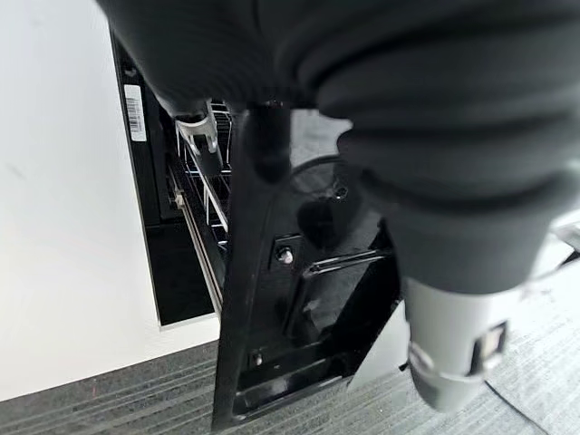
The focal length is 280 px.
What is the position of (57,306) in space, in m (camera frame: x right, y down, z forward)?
(-0.347, 0.106, 0.411)

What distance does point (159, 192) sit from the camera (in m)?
0.365

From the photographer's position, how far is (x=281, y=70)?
0.066 meters

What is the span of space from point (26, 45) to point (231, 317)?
29.0 centimetres

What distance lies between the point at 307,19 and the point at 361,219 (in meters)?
0.117

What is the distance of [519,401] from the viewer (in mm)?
701

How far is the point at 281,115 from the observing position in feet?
0.289

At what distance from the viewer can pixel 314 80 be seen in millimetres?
62

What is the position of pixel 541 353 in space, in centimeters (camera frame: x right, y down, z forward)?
(71.7, 35.1, 82.1)

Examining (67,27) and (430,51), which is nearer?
(430,51)

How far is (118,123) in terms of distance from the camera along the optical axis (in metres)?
0.298

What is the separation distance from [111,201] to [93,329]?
256mm

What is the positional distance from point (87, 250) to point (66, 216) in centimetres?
5.8

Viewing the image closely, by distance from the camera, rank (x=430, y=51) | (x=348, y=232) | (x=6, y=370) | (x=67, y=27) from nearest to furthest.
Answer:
(x=430, y=51) < (x=348, y=232) < (x=67, y=27) < (x=6, y=370)

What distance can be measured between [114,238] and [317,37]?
0.412m

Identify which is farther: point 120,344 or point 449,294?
point 120,344

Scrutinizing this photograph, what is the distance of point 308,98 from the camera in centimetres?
7.2

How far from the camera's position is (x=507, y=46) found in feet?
0.132

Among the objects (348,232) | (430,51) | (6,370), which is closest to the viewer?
(430,51)

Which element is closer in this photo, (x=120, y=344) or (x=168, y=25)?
(x=168, y=25)

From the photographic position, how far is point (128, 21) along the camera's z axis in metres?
0.062

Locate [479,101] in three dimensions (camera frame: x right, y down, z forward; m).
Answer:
(0.029, -0.021, 0.044)

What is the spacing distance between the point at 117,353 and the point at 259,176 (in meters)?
0.586
